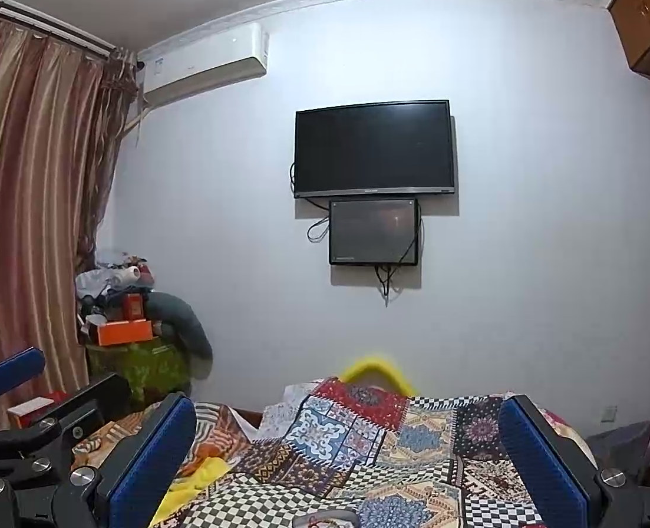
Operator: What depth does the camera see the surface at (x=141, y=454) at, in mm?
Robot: 78 millimetres.
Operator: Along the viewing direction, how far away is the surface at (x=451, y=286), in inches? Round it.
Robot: 61 inches.
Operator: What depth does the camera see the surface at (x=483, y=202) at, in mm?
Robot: 1490 millimetres.
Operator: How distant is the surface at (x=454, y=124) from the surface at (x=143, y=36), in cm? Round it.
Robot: 205 centimetres.
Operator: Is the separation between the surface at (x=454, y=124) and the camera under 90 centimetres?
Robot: No.
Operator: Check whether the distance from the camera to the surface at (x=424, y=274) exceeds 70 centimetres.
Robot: Yes.
